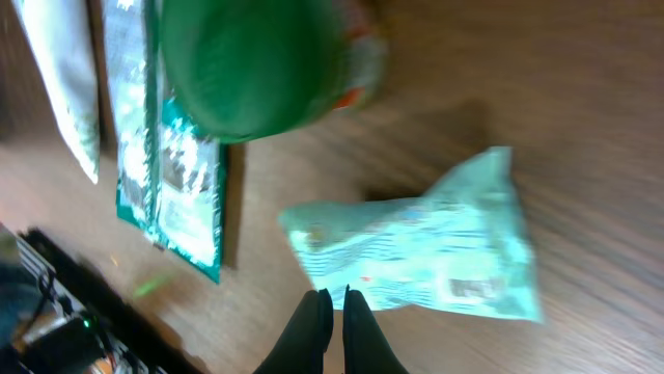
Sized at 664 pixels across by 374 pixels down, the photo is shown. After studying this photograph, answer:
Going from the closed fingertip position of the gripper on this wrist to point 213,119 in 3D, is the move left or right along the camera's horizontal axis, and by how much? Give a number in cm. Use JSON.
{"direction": "left", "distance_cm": 4.5}

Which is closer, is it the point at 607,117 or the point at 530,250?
the point at 607,117

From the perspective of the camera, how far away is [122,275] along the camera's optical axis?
399 mm

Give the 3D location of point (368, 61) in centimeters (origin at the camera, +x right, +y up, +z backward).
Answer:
(1.9, 5.8, -15.7)

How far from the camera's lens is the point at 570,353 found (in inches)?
6.83

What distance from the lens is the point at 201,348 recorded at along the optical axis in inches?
14.14

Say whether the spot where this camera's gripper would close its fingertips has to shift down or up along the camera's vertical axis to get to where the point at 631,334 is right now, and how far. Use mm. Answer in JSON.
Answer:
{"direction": "down", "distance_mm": 35}

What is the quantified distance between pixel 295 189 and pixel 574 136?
0.16 meters

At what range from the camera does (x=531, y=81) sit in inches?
5.80

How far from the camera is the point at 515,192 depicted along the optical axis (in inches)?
6.45

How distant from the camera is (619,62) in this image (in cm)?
13.2

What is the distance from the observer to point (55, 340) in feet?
1.25

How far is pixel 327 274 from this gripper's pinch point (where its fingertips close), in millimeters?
97

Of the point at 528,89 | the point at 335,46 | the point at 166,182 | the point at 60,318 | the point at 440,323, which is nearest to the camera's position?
the point at 335,46

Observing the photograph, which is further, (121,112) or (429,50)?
(121,112)

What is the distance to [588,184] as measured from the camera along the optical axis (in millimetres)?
148

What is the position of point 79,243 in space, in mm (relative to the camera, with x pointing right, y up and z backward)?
(-324, -75, -433)

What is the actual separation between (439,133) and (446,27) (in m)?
0.05

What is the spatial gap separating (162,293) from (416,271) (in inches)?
12.14

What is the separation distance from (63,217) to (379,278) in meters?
0.45

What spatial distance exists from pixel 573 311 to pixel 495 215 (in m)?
0.07

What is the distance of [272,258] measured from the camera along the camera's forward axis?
263mm

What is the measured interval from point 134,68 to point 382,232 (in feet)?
0.73

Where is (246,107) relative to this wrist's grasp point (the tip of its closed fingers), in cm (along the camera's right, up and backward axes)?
(-3.0, 6.3, -2.8)

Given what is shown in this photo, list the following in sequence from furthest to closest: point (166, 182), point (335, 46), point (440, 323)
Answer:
point (166, 182) > point (440, 323) > point (335, 46)

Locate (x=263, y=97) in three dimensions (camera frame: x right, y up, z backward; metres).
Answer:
(-0.023, 0.031, -0.119)

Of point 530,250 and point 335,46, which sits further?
point 530,250
